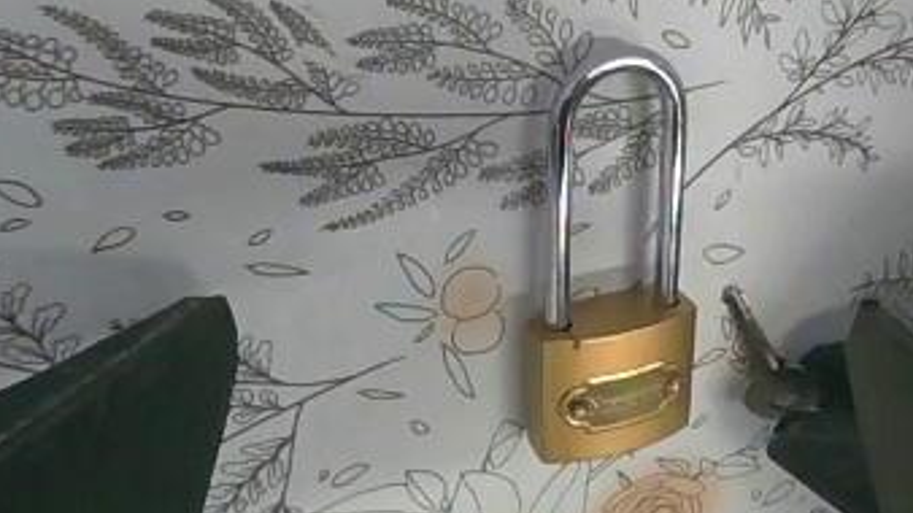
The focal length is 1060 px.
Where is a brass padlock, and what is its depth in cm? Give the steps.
Location: (611, 357)
Edge pixels: (605, 456), (631, 46)
Span in the image = sqrt((631 - 605)^2 + (456 - 46)^2) = 411 px
True span ≈ 7.3 cm
Depth = focal length * true span / span in the image = 1060 * 7.3 / 411 = 18.8 cm
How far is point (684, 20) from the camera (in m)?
0.18
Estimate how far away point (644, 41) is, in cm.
17.4
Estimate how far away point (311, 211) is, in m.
0.16
